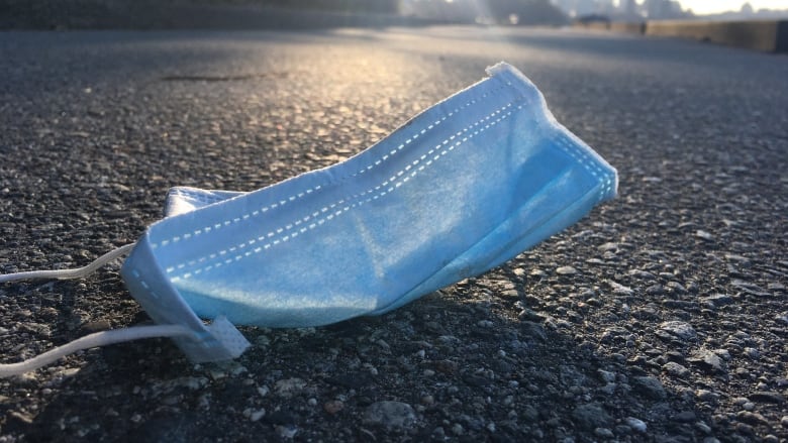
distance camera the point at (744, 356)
31.6 centimetres.
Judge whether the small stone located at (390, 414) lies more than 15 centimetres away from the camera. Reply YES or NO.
YES.
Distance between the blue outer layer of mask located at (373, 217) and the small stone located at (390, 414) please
6.5 centimetres.
